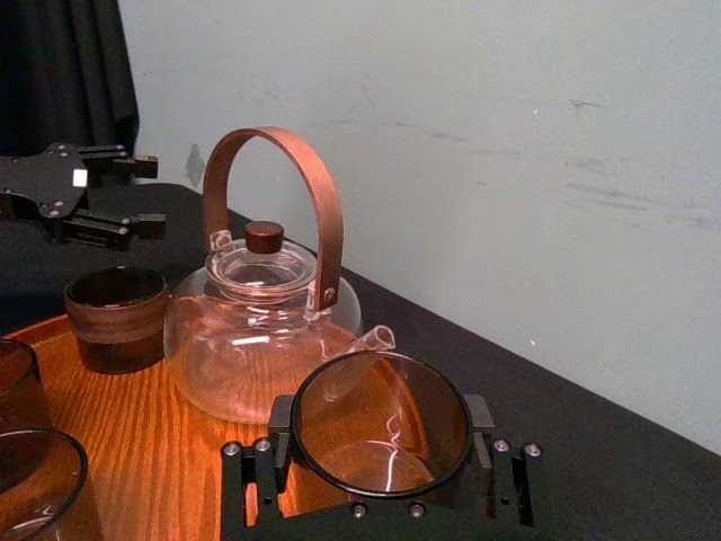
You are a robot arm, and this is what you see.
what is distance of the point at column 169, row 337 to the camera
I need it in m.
0.301 m
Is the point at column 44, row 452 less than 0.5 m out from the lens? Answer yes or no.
yes
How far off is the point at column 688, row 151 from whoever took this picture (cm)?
29.9 cm
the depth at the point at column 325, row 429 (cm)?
19.2 cm
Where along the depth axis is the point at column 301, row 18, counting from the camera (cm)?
52.6 cm
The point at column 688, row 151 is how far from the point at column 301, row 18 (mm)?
435 mm
